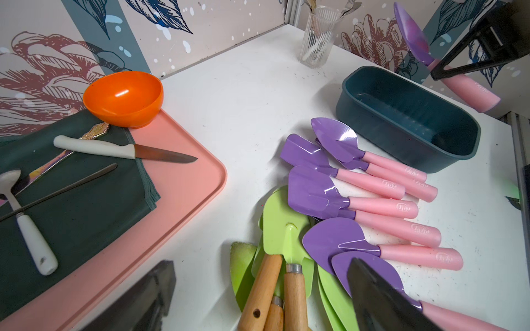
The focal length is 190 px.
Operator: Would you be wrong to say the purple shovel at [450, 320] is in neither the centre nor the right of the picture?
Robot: yes
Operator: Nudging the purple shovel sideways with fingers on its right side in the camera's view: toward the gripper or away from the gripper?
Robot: toward the gripper
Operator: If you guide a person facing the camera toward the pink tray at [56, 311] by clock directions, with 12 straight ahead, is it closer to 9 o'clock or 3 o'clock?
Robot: 3 o'clock
